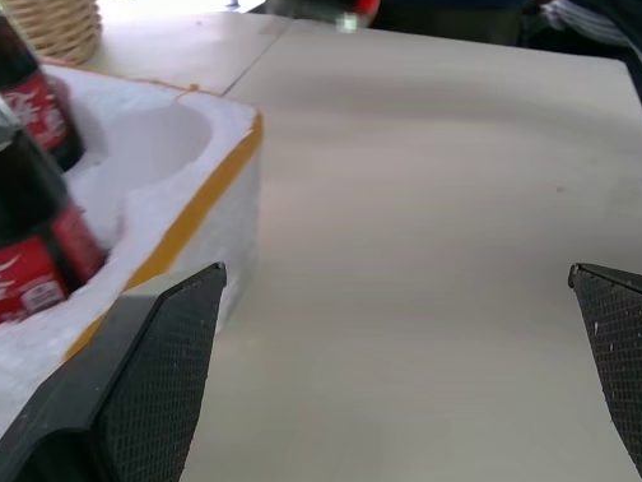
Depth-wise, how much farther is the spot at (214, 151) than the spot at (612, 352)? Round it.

Approx. 14 centimeters.

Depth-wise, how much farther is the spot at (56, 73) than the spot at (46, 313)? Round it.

Approx. 11 centimeters.

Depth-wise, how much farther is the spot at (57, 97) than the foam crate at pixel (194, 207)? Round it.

Approx. 5 centimeters.

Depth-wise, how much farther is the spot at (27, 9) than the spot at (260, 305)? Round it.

Approx. 17 centimeters.

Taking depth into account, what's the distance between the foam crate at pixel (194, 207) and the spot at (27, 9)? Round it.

Approx. 38 centimeters.

